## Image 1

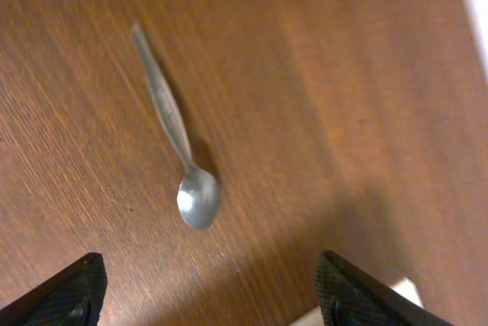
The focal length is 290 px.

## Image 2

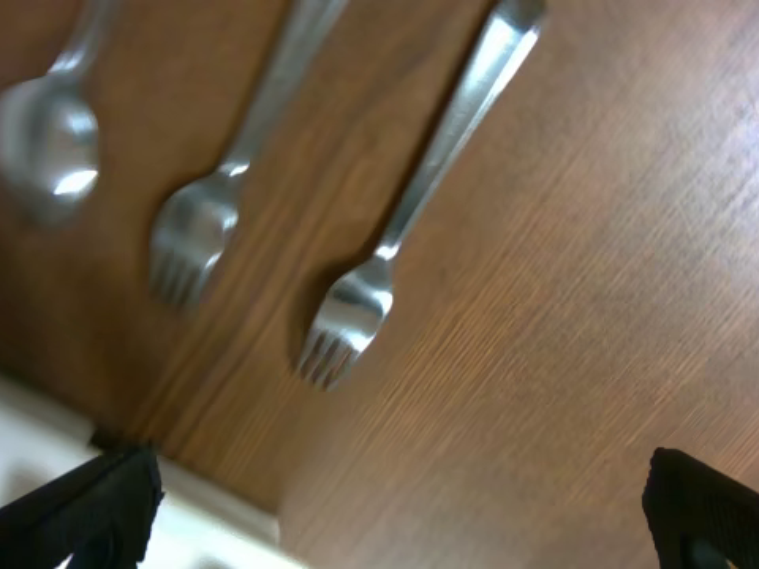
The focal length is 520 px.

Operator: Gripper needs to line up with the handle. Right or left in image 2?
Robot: right
